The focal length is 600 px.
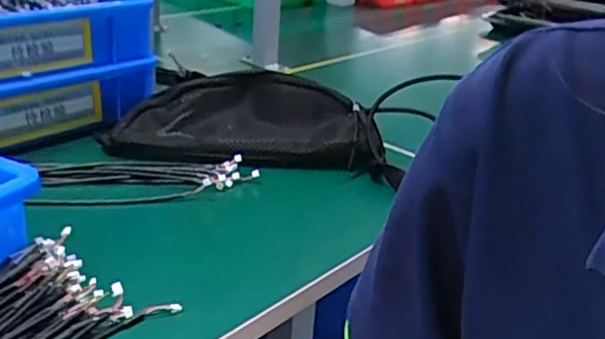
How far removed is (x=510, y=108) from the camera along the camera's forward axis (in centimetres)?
25.3

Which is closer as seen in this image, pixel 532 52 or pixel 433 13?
pixel 532 52

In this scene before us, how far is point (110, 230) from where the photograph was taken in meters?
0.553

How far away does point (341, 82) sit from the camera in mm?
1341

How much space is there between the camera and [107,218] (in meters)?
0.545

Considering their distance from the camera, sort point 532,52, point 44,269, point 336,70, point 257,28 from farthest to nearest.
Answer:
point 336,70, point 257,28, point 44,269, point 532,52

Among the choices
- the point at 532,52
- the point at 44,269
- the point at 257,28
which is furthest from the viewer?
the point at 257,28

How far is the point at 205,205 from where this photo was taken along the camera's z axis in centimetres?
57.4

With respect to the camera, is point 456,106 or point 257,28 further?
point 257,28

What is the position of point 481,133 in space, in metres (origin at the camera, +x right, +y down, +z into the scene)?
(0.078, -0.016, 0.260)

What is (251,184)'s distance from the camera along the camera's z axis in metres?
0.597

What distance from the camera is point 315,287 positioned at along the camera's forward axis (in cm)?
45.5

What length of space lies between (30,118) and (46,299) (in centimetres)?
31.1

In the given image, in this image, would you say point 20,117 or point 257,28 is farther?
point 257,28

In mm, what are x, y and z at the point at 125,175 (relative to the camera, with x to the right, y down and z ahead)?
(-176, 6, 594)

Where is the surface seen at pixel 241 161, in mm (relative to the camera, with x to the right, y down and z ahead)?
(-62, -9, 608)

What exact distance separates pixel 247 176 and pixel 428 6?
3.686 ft

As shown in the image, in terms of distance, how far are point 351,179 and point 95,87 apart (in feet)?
0.993

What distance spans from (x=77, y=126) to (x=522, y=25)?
0.998 m

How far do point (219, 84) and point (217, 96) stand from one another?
0.013 meters

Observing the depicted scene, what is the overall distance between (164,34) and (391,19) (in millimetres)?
652

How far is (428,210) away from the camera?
282 mm

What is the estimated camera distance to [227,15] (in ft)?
4.098
